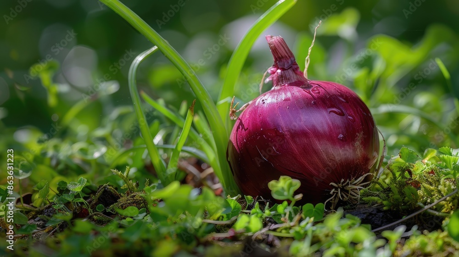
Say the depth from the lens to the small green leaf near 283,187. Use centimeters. 23.8 centimeters.
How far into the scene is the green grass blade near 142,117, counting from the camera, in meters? 0.290 meters.
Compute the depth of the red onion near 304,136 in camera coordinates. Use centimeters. 26.6 centimeters.
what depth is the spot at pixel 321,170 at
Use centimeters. 26.8 centimeters.
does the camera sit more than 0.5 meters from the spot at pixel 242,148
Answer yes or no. No.
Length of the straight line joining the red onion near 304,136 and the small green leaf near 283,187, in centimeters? 3.8 centimeters.
